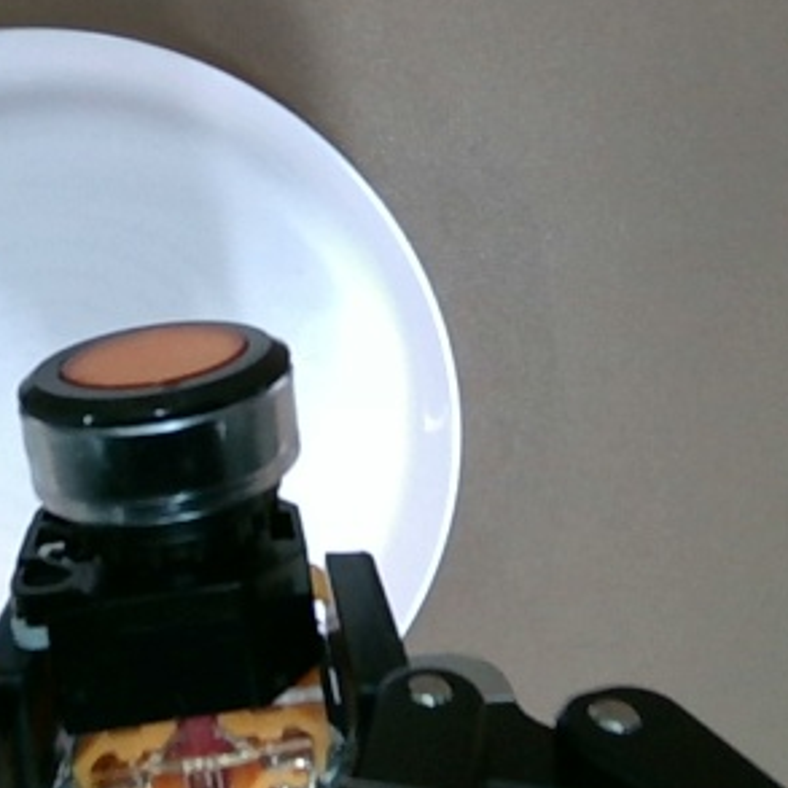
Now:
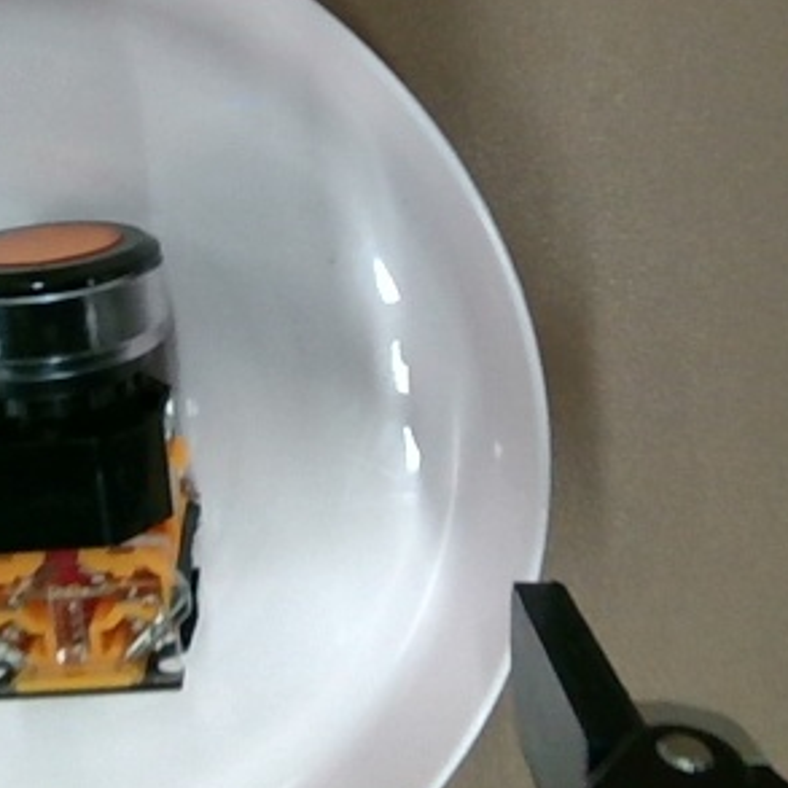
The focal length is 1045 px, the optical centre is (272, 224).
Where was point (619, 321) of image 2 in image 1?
[499, 297]
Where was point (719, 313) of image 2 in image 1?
[567, 285]
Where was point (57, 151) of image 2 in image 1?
[98, 213]
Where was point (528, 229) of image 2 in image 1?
[429, 239]
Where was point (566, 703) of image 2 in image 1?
on the gripper
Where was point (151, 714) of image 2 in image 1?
hidden
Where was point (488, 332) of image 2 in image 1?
[406, 312]
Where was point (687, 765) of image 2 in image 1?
on the gripper
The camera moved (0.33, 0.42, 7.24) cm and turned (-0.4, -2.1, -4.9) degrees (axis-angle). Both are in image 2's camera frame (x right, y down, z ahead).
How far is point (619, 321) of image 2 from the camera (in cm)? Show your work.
Match in image 1: (499, 297)
Lens distortion: small
Corrected for the turn = (499, 297) rotated by (0.4, 2.1, 4.9) degrees = (532, 311)
Disparity in x = 532 − 619 = -87 px
Pixels from centre = 532 − 272 = 260 px
Depth = (focal length × move right − pixels from centre × move ahead) ÷ disparity = (1045 × 0.33 − 260 × 7.24) ÷ (-87) = (344.85 − 1882.4) ÷ (-87) = -1537.55 ÷ (-87) = 17.7 cm
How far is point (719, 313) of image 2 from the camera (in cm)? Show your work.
Match in image 1: (567, 285)
Lens distortion: small
Corrected for the turn = (567, 285) rotated by (0.4, 2.1, 4.9) degrees = (603, 305)
Disparity in x = 603 − 719 = -116 px
Pixels from centre = 603 − 272 = 331 px
Depth = (focal length × move right − pixels from centre × move ahead) ÷ disparity = (1045 × 0.33 − 331 × 7.24) ÷ (-116) = (344.85 − 2396.44) ÷ (-116) = -2051.59 ÷ (-116) = 17.7 cm
